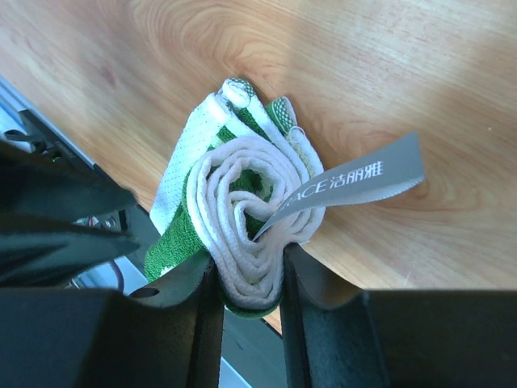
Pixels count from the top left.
What's the approach-axis offset to the towel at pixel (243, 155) from the fingertips (m)?
0.009 m
how far left-right is the towel relative to the hand
(in m)
Left: 0.003 m
